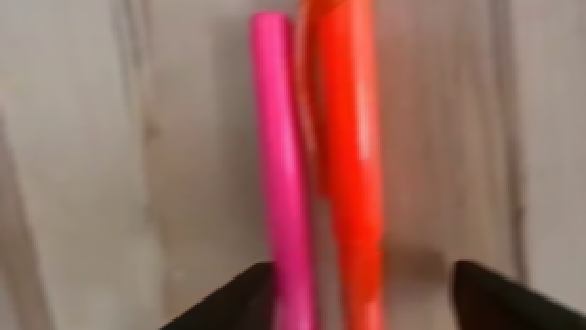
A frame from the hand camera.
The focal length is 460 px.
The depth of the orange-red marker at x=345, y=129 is 9.7 centimeters.
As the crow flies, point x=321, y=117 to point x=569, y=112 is 5.4 centimeters.
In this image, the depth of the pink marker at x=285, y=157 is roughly 10.2 centimeters.
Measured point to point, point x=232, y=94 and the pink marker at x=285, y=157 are 2.3 centimeters apart.
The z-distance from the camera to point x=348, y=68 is 9.6 centimeters.
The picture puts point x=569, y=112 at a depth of 9.7 centimeters.
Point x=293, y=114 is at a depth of 10.3 centimeters.
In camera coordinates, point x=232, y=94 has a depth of 11.4 centimeters.
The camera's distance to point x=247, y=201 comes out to 11.7 centimeters.
